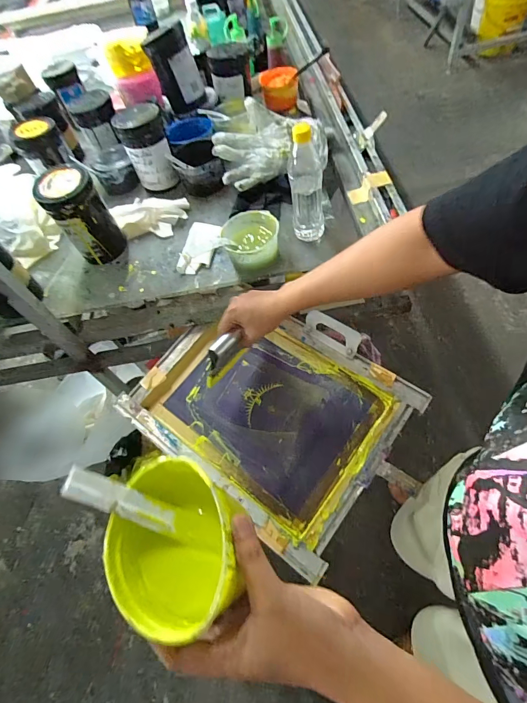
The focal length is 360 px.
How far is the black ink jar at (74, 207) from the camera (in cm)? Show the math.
Endpoints: (54, 167), (108, 264)
Real span ≈ 24.1 cm
Span in the image = √((108 - 54)² + (264 - 167)²) = 111 px
Distance from the camera = focal length × real span / span in the image = 360 × 24.1 / 111 = 78.2 cm
